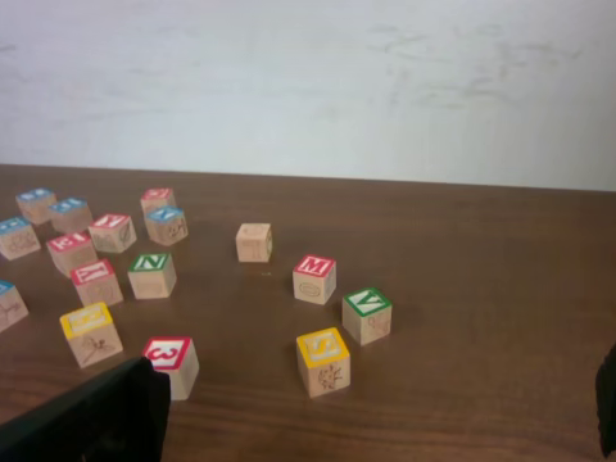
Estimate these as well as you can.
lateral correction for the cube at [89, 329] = left
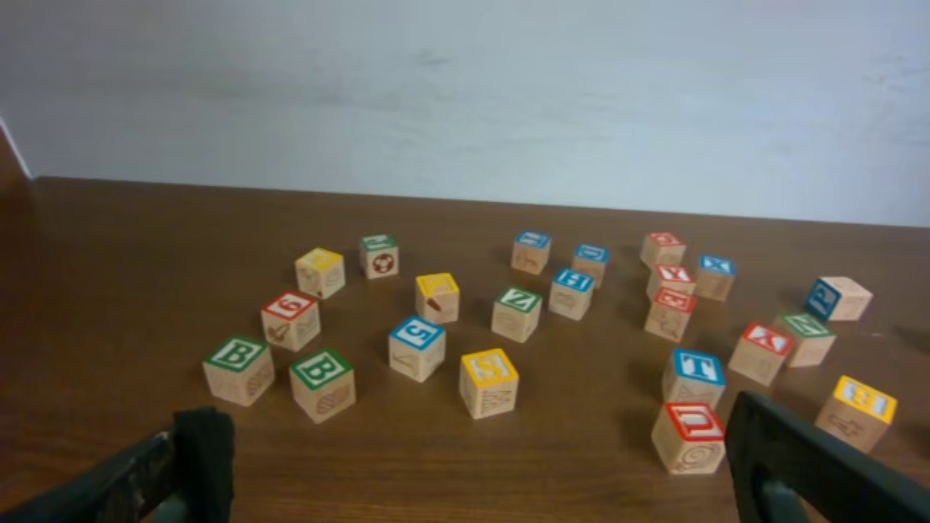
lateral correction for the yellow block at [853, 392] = right
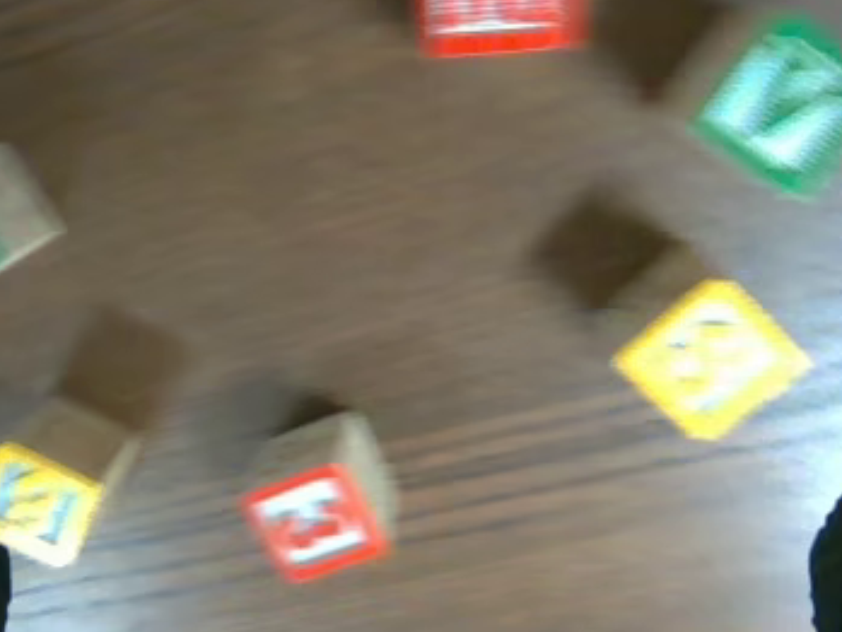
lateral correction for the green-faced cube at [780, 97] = right
